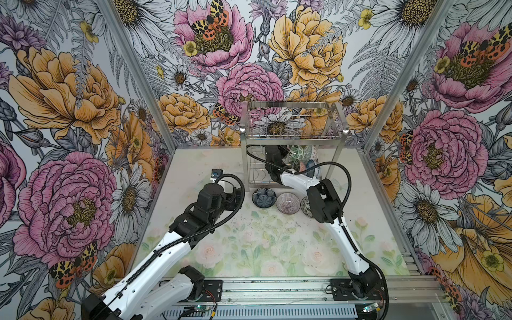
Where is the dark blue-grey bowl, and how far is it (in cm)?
(263, 197), 99.4 cm
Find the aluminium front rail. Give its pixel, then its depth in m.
(278, 290), 0.767 m
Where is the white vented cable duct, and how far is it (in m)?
(335, 311), 0.719 m
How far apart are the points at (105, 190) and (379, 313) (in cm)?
107.2
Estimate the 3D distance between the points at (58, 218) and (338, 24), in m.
1.129
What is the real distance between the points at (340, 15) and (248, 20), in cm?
35.2
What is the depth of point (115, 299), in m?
0.399
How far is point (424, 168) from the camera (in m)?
0.845
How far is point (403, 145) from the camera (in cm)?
97.3
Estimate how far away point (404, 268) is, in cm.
81.5
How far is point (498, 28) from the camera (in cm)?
57.9
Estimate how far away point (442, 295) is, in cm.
76.3
